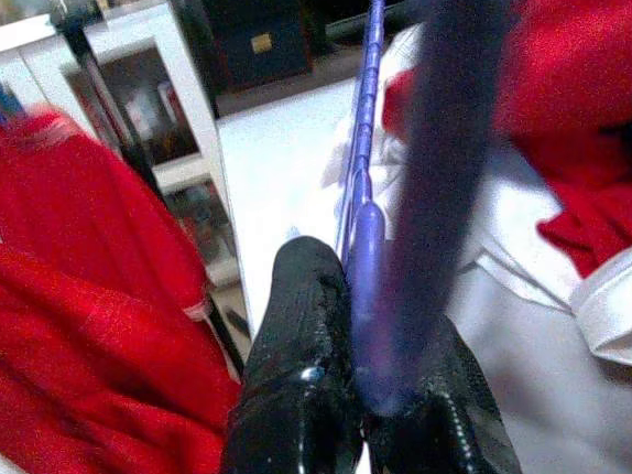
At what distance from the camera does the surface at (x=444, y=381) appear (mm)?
61 mm
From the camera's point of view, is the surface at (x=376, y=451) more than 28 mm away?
yes
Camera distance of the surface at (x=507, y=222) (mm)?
234 mm
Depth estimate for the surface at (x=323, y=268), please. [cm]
7.7 cm
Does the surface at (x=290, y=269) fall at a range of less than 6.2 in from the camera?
yes
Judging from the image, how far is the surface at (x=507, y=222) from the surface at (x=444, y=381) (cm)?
19.4 cm
